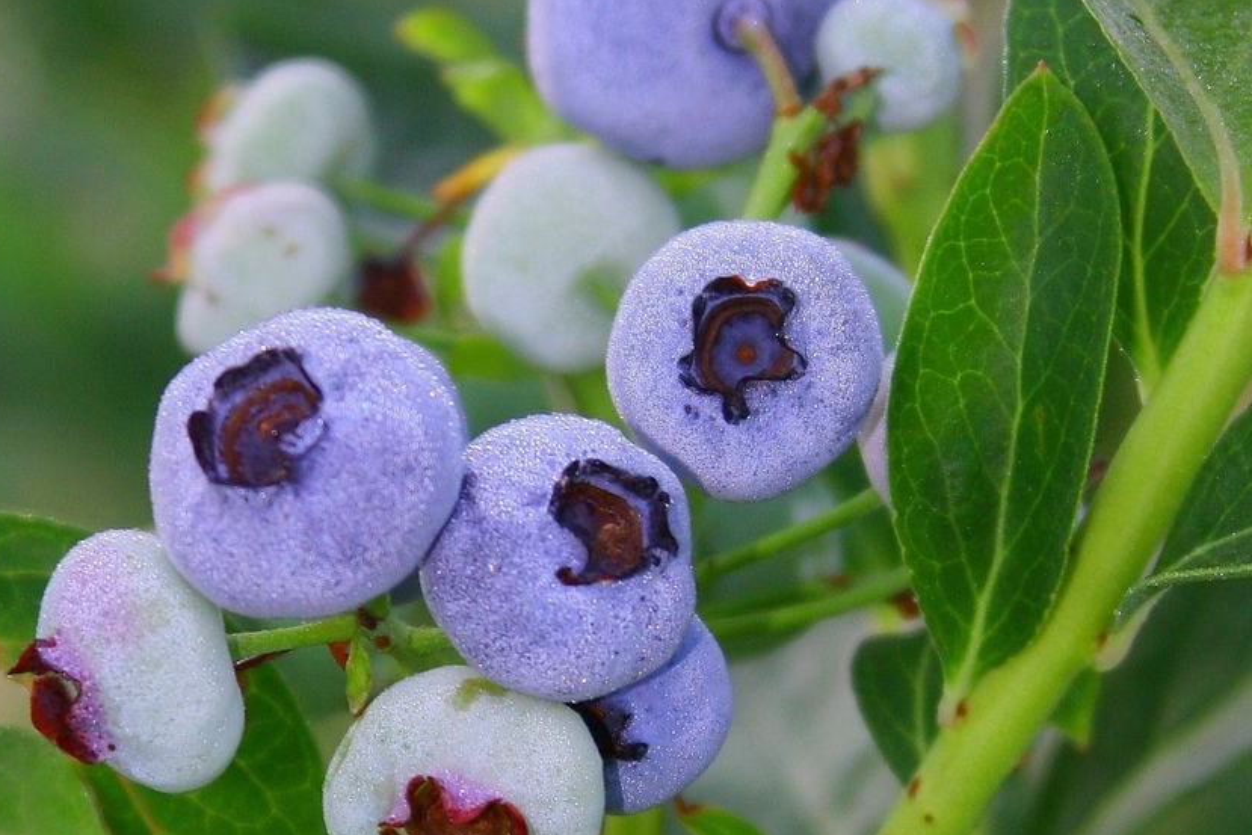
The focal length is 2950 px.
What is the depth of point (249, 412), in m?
0.15
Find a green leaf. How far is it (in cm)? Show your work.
Pixel: (1005, 379)
Edges: (955, 696), (1050, 76)
Apparent span = sqrt((1050 - 955)**2 + (696 - 76)**2) = 627 px
Actual span ~ 3.6 cm
Distance from the camera = focal length * actual span / apparent span = 2950 * 3.6 / 627 = 16.9 cm
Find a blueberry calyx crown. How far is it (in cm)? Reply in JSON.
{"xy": [456, 831], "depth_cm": 15.1}
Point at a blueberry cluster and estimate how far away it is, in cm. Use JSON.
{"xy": [523, 496], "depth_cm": 15.0}
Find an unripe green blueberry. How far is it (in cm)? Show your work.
Pixel: (465, 802)
Edges: (326, 781), (598, 826)
Apparent span = sqrt((598 - 326)**2 + (826 - 781)**2) = 276 px
Actual span ~ 1.4 cm
Distance from the camera = focal length * actual span / apparent span = 2950 * 1.4 / 276 = 15.0 cm
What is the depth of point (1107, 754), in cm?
24.2
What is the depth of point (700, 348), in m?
0.16
